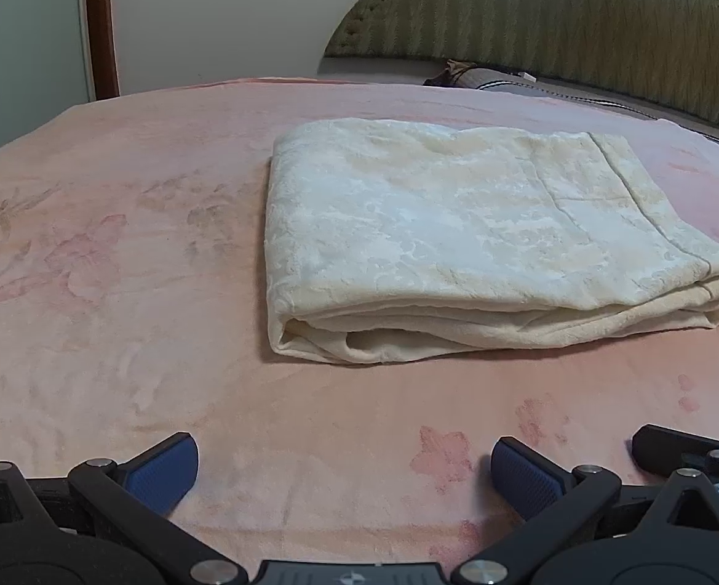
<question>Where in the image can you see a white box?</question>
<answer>I can't see the white box here.</answer>
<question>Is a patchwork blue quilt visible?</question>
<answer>Nope.</answer>
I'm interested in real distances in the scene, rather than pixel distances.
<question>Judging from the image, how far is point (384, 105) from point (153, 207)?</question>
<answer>40.9cm.</answer>
